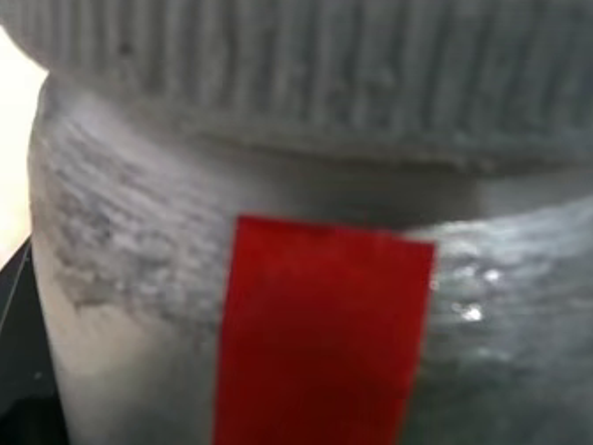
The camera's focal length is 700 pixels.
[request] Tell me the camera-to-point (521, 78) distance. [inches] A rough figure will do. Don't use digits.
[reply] Two inches.
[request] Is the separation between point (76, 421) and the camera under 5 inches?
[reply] Yes.
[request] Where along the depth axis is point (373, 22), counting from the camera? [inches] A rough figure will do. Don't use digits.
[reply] Two inches.
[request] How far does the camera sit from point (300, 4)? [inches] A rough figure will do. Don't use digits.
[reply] Two inches.
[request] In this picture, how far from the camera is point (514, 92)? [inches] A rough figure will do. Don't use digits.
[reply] Two inches.
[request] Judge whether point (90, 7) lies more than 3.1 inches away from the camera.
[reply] No.
